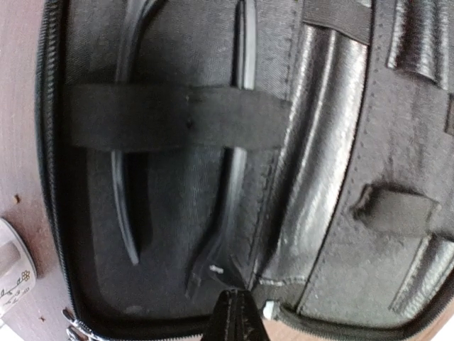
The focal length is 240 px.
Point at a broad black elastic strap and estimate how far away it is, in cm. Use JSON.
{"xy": [177, 117], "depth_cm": 7.2}
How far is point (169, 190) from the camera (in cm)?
8.4
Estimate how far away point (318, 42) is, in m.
0.07
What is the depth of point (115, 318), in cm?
9.8
